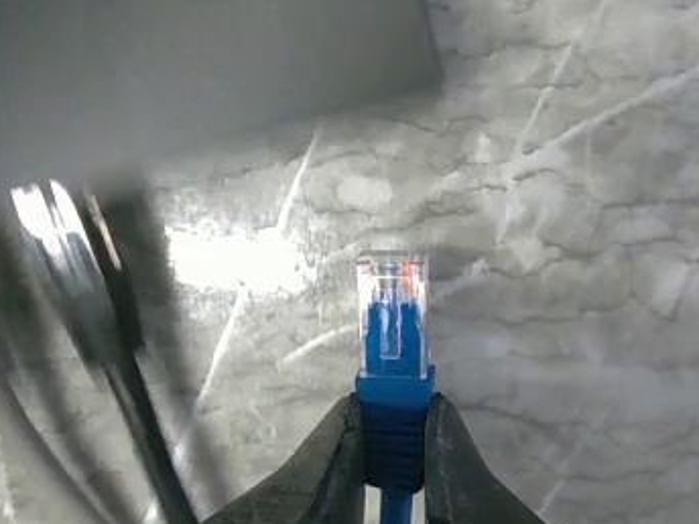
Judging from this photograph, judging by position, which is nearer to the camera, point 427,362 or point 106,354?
point 427,362

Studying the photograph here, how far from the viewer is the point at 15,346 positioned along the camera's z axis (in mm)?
171

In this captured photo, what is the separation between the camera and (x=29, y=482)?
0.180m

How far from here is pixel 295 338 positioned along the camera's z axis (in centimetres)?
16.2

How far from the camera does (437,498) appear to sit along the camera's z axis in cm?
9.5

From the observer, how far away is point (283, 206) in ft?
0.511

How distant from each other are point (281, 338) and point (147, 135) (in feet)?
0.152

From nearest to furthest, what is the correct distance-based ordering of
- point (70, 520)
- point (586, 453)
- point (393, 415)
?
point (393, 415) → point (586, 453) → point (70, 520)

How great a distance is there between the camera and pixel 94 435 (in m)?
0.174

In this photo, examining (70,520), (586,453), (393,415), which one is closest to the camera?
(393,415)

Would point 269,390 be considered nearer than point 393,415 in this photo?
No

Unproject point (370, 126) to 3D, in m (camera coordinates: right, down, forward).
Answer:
(0.004, -0.025, 0.149)

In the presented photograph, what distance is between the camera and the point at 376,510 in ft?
0.556

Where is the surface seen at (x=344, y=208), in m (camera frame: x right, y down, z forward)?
(-0.001, -0.010, 0.154)

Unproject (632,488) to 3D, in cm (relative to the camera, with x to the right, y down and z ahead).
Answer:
(6.0, 4.8, 16.1)

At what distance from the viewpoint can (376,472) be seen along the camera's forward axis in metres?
0.141

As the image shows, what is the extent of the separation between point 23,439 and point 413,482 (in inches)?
3.53

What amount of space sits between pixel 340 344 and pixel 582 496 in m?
0.061

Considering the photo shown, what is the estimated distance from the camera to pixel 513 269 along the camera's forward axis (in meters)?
0.153

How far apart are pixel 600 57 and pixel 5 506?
0.516 feet

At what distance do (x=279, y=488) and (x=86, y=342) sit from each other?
0.080m

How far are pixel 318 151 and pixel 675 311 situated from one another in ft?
0.247
